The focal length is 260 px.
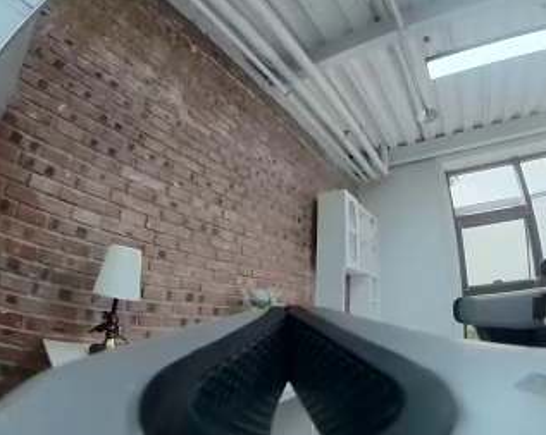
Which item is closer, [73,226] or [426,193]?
[73,226]

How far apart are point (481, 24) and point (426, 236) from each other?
2.18m

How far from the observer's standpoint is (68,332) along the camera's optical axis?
0.78 metres

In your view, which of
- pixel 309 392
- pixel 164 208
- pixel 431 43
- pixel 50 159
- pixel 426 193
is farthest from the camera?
pixel 426 193

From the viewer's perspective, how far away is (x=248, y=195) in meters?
1.66

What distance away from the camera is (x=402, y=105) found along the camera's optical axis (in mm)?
2400

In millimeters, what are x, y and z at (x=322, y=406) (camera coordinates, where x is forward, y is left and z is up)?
(91, -19, -74)

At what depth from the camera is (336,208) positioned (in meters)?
2.16

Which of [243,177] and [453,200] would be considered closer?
[243,177]

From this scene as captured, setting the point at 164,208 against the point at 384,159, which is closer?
the point at 164,208

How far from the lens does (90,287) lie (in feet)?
2.87

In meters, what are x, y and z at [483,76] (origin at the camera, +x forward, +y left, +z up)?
(1.833, -2.001, 1.280)

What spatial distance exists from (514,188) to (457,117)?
3.848ft

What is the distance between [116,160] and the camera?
0.99m

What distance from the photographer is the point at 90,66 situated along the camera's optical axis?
88.6 centimetres

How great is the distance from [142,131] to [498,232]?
3649 millimetres

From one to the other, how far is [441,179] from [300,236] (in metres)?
2.00

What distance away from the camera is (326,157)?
8.970 feet

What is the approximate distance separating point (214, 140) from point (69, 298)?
108.4 centimetres

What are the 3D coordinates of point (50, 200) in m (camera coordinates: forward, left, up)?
(0.779, 0.807, 0.042)

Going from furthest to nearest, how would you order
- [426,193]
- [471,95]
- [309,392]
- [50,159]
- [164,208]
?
[426,193] → [471,95] → [164,208] → [50,159] → [309,392]

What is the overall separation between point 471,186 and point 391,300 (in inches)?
69.09

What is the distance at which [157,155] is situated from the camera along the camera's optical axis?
115.9 centimetres
